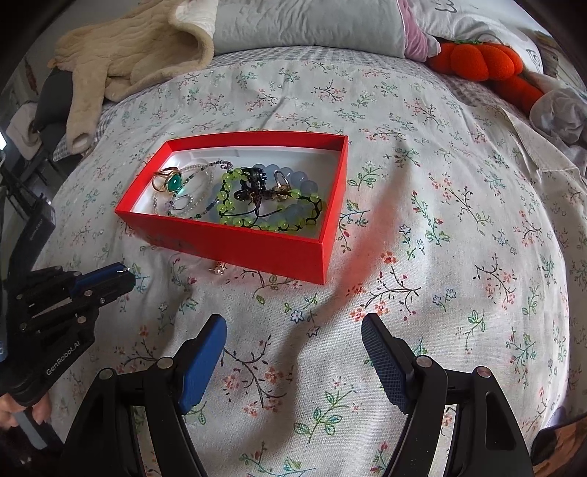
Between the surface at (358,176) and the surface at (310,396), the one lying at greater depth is the surface at (358,176).
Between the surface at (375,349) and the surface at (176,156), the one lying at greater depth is the surface at (176,156).
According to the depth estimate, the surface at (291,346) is 5.4 inches from the camera.
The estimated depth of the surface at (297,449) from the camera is 3.9 inches.
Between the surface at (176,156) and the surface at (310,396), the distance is 9.2 inches.
